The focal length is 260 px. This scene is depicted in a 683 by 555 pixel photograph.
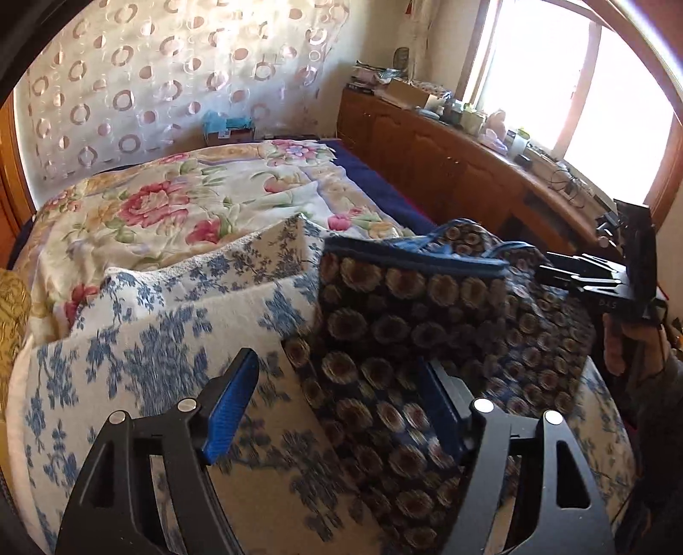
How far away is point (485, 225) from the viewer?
1.119 metres

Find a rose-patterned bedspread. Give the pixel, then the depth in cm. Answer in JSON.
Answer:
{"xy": [170, 200], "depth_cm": 68.9}

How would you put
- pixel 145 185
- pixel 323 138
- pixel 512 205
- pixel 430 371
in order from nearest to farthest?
pixel 430 371 → pixel 145 185 → pixel 512 205 → pixel 323 138

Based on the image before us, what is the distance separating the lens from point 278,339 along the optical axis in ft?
0.546

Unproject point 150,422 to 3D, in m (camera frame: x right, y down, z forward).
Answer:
(-0.059, 0.044, 0.061)

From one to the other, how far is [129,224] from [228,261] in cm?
42.1

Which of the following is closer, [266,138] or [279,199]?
[279,199]

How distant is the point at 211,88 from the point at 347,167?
113.9 cm

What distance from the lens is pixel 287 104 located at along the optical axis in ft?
4.930

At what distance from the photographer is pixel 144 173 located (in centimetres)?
75.8

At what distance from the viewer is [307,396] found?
141 mm

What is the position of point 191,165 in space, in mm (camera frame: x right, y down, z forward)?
(-560, -470, 830)

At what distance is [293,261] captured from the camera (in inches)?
18.48

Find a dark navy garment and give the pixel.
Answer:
(409, 324)

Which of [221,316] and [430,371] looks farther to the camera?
[221,316]

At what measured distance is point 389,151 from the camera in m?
1.496

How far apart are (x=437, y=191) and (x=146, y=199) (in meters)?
1.363

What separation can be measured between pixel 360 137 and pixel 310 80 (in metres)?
0.570

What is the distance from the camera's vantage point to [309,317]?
18.2cm
